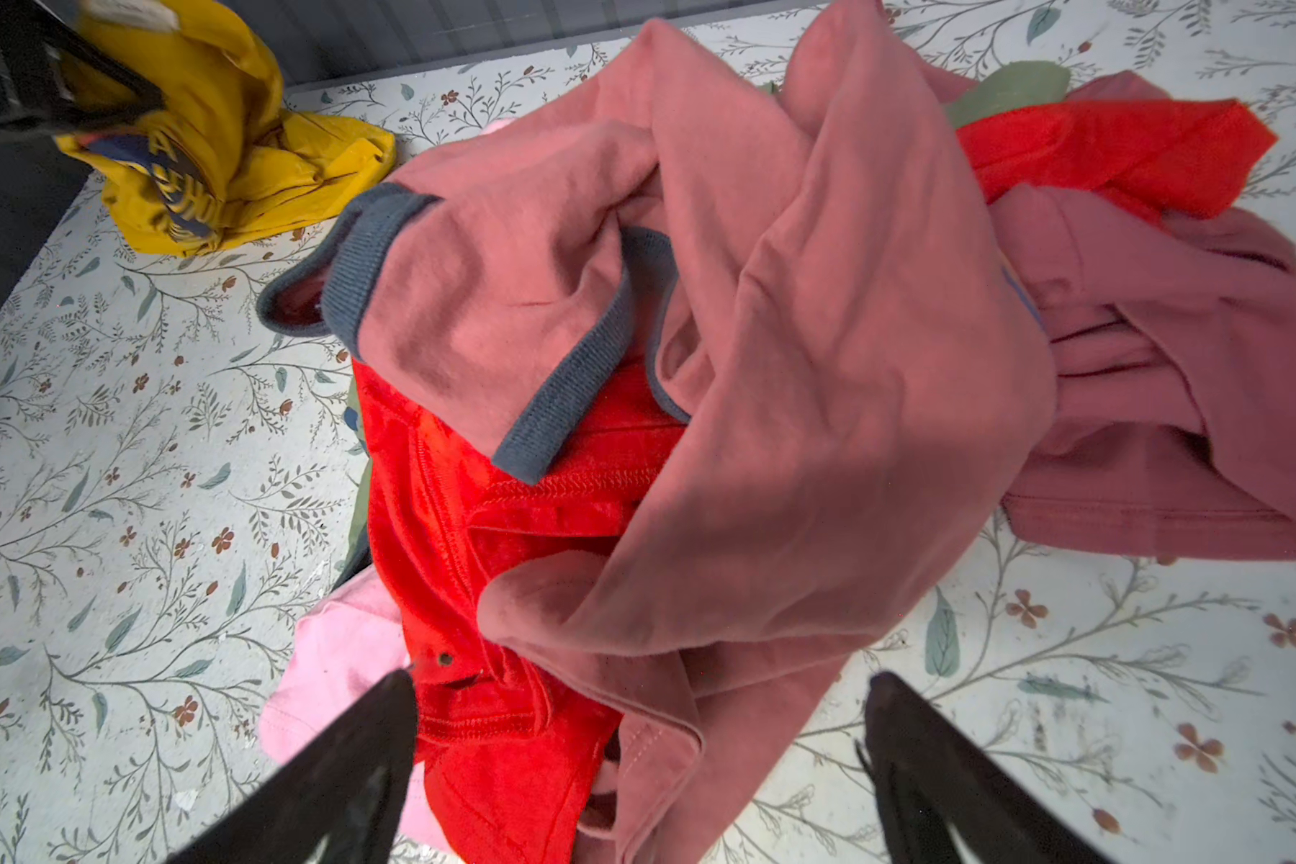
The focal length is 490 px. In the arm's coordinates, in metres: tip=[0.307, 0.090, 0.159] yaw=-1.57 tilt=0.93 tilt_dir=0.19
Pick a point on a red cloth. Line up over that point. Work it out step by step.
Red cloth: pixel (510, 733)
Spot straight below the gripper: (693, 684)
Gap right in the image ≈ -0.071 m
Gap up in the image ≈ -0.016 m
Image right, in the arm's axes = (cos(yaw), sin(yaw)) = (cos(-1.57), sin(-1.57)) = (0.001, -1.000)
Image up, in the arm's axes = (-sin(yaw), cos(yaw)) = (1.000, 0.001)
Move = gap right · image right + gap up · image up = -0.071 · (0.001, -1.000) + (-0.016) · (1.000, 0.001) = (-0.016, 0.071) m
Goal = tip + move = (0.307, 0.090) + (-0.016, 0.071) = (0.291, 0.161) m
Distance to move = √((-0.016)² + 0.071²) = 0.073 m
Already lined up (within 0.02 m)? 0.073 ≥ 0.02, so no
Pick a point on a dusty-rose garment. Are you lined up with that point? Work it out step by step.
Dusty-rose garment: pixel (851, 355)
Spot straight below the gripper: (693, 684)
Gap right in the image ≈ 0.061 m
Gap up in the image ≈ 0.091 m
Image right, in the arm's axes = (cos(yaw), sin(yaw)) = (cos(-1.57), sin(-1.57)) = (0.001, -1.000)
Image up, in the arm's axes = (-sin(yaw), cos(yaw)) = (1.000, 0.001)
Move = gap right · image right + gap up · image up = 0.061 · (0.001, -1.000) + 0.091 · (1.000, 0.001) = (0.091, -0.061) m
Goal = tip + move = (0.307, 0.090) + (0.091, -0.061) = (0.398, 0.029) m
Distance to move = √(0.091² + (-0.061)²) = 0.110 m
Lined up (within 0.02 m)? 0.110 ≥ 0.02, so no
